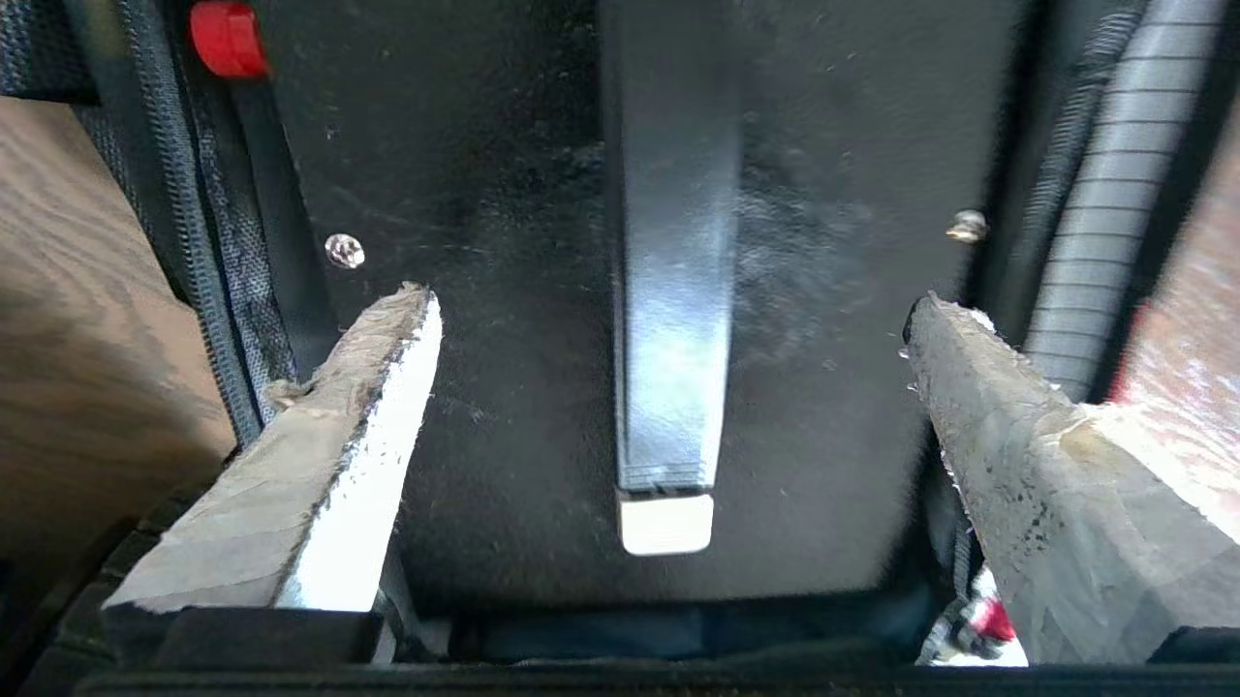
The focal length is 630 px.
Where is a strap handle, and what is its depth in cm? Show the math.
Location: (669, 291)
Edges: (616, 278), (733, 274)
Size in pixels = √((733 - 616)² + (278 - 274)²) = 117 px
Real size ≈ 2.6 cm
Distance from the camera = focal length × real size / size in pixels = 630 × 2.6 / 117 = 14.0 cm
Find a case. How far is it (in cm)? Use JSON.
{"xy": [503, 146], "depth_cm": 13.8}
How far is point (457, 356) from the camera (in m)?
0.160
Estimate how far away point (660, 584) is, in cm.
20.1
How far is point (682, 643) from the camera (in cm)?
20.6
